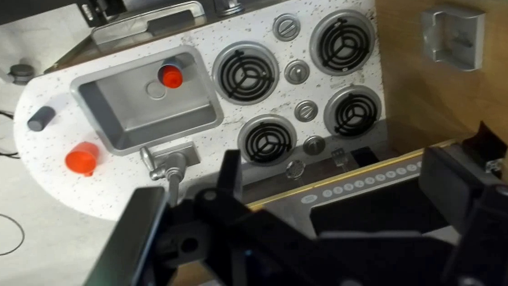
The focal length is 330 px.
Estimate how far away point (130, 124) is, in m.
0.738
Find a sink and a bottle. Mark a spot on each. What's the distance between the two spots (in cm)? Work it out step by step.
Sink: pixel (132, 104), depth: about 71.9 cm
Bottle: pixel (172, 76), depth: about 60.8 cm
Gap across the image: about 12.9 cm
Depth gap = 71.9 - 60.8 = 11.1 cm
Distance = sqrt(gap across the image^2 + depth gap^2) = sqrt(12.9^2 + 11.1^2) = 17.0 cm
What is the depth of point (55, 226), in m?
1.440
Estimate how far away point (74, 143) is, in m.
0.674
